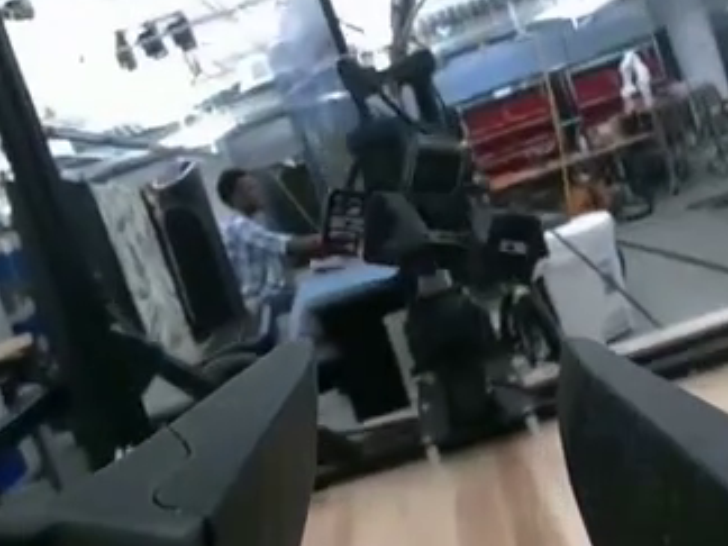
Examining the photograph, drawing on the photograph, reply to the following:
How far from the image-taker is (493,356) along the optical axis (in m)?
0.78

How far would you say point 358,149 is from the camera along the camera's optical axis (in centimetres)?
61.3

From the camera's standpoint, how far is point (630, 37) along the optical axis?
4520 mm

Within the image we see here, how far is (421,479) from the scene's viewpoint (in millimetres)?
664

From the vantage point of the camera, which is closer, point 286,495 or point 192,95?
point 286,495

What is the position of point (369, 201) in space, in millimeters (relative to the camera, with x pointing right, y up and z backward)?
(4, 58, -584)

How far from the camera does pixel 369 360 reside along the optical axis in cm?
126.9

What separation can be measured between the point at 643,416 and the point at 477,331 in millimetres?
697

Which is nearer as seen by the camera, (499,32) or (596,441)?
(596,441)

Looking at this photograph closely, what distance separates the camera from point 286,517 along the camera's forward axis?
0.09m

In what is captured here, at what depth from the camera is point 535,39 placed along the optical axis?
4.51m

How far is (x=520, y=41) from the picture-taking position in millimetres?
4511

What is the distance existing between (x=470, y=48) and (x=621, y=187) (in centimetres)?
131.5

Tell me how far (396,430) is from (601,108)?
166.71 inches

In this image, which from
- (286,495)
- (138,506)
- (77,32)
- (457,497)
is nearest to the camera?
(138,506)

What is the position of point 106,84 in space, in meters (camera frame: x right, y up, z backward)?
(-1.583, 1.162, -4.414)

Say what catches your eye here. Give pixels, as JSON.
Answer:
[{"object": "person", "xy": [246, 255]}]

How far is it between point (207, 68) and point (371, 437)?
4.02m
